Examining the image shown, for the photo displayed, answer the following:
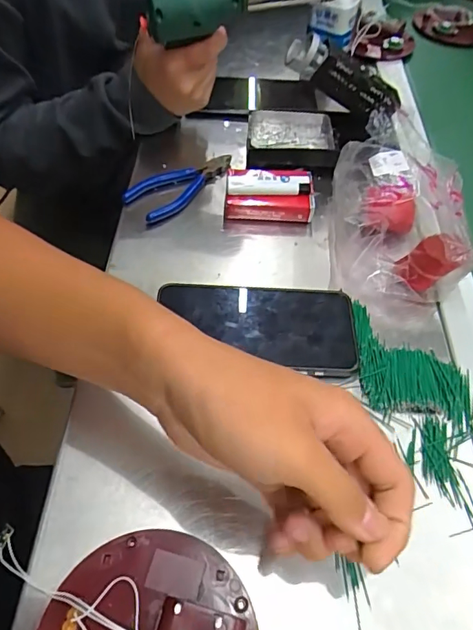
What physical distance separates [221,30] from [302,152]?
13.9cm

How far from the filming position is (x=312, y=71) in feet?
1.42

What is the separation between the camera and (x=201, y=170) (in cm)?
48.0

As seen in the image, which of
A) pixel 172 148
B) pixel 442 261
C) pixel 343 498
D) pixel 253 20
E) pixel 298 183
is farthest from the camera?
pixel 253 20

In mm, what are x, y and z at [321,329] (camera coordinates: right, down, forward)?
(69, 12, 373)

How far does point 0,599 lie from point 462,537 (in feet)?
1.01

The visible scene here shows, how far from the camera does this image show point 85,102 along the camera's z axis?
51.2 centimetres

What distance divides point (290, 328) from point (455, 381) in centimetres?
13.6

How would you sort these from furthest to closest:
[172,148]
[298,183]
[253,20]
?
[253,20], [172,148], [298,183]

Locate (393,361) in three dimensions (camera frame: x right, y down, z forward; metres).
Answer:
(0.123, 0.036, 0.358)

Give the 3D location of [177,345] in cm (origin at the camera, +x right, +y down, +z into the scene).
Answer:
(-2.8, 1.5, 21.9)

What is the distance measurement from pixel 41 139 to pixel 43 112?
0.106 feet

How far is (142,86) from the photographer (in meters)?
0.49

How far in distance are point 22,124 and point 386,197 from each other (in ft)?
1.36

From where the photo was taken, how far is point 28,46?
0.53 meters

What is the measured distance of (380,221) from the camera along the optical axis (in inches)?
15.03

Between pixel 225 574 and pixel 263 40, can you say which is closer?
pixel 225 574

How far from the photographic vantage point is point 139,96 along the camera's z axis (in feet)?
1.64

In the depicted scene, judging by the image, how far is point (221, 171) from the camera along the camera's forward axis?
494 millimetres

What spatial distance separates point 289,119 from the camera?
0.52 meters

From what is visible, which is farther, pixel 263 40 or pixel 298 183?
pixel 263 40

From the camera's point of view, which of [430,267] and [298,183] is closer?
[430,267]

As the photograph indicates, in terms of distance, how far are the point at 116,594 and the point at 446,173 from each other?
411mm
